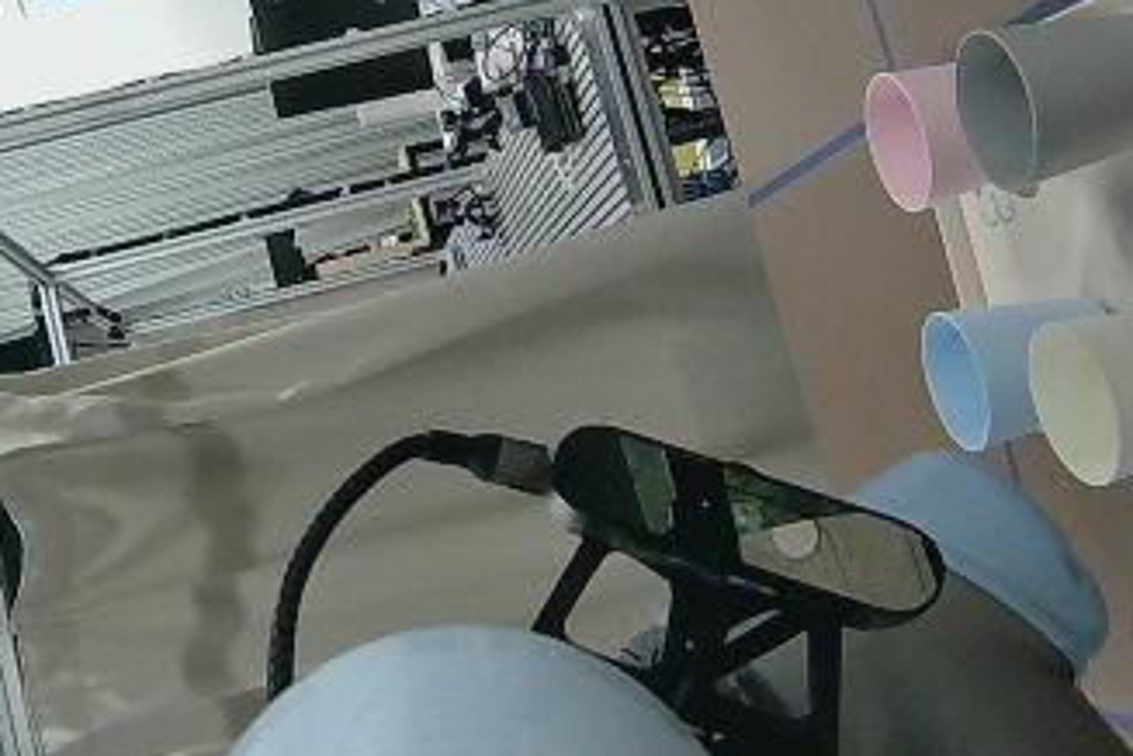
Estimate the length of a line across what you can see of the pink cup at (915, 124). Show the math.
True size ~ 7.0 cm
Opposite edges: (902, 72), (935, 202)
Apparent size = sqrt((935 - 902)**2 + (202 - 72)**2) = 134 px
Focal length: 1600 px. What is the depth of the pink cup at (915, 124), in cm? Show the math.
Distance = focal length * true size / apparent size = 1600 * 7.0 / 134 = 83.6 cm
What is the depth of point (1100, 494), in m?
0.905
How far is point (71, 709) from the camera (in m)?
1.952
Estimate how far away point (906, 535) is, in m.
0.431
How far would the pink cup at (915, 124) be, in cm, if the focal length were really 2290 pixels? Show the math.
Distance = focal length * true size / apparent size = 2290 * 7.0 / 134 = 119.6 cm
